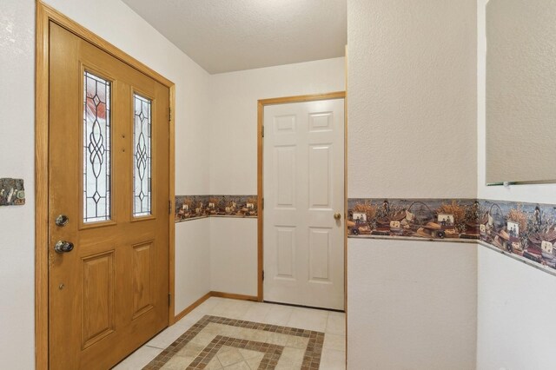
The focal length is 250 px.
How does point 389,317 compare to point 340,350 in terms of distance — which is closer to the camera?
point 389,317

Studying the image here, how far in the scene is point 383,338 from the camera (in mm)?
1455

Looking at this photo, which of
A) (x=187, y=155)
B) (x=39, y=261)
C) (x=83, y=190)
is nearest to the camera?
(x=39, y=261)

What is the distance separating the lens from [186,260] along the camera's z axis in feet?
7.97

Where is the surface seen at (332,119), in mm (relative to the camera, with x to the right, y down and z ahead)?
(541, -654, 2518)

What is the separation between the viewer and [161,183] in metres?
2.11

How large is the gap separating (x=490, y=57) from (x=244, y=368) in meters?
2.26

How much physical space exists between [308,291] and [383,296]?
124cm

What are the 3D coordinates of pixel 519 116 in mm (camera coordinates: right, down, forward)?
(944, -266, 985)

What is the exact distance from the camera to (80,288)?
147cm

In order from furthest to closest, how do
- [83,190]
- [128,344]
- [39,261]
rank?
[128,344]
[83,190]
[39,261]

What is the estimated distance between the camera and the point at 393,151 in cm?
145

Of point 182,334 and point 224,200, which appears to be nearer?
point 182,334

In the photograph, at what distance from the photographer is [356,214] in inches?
59.3

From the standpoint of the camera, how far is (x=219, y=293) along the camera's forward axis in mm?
2812

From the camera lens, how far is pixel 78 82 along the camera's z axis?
146 cm

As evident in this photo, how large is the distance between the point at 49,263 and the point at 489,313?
2220 mm

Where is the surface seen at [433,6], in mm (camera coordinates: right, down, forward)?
(861, -985, 1395)

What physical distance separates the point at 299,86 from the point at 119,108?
5.39ft

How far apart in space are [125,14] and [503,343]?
9.45ft

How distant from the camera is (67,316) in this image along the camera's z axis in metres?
1.39

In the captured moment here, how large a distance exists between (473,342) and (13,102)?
2580 mm

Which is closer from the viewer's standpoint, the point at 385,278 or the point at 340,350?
the point at 385,278
